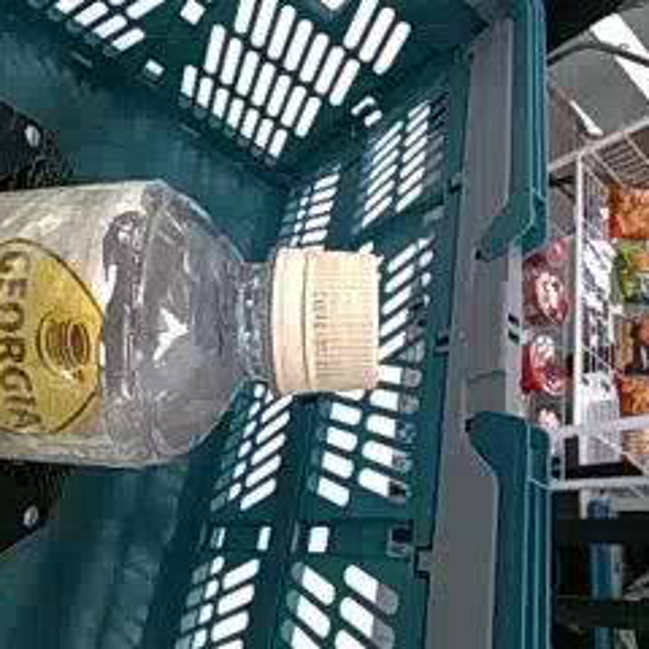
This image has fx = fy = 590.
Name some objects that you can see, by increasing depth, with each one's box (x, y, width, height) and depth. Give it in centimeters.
- red snack bag: [522, 335, 46, 63]; 135.5 cm
- red snack bag: [522, 268, 49, 59]; 141.8 cm
- red snack bag: [522, 238, 46, 38]; 150.2 cm

